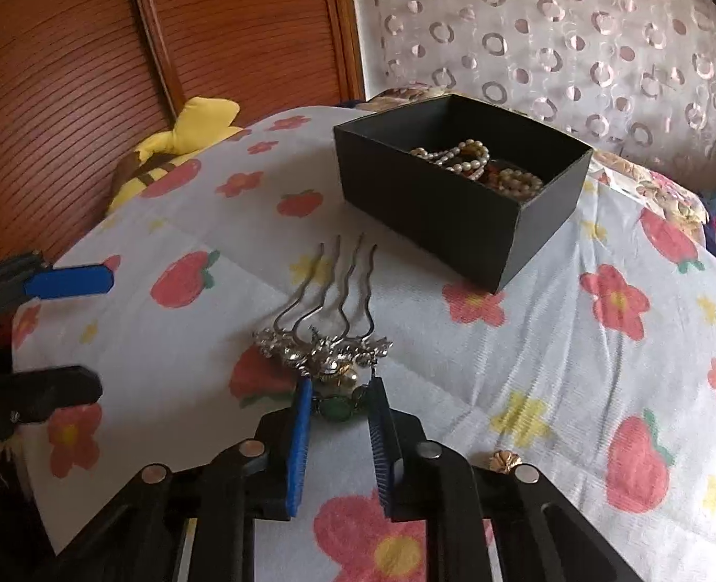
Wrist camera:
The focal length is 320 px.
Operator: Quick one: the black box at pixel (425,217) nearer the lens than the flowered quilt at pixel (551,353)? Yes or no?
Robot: No
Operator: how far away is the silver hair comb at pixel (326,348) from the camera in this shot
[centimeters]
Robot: 14.1 cm
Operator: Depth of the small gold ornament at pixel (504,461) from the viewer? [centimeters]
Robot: 10.1 cm
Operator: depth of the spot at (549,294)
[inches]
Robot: 6.1 in
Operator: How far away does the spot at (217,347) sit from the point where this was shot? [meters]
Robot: 0.152 m
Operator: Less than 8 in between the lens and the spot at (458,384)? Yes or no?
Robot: Yes
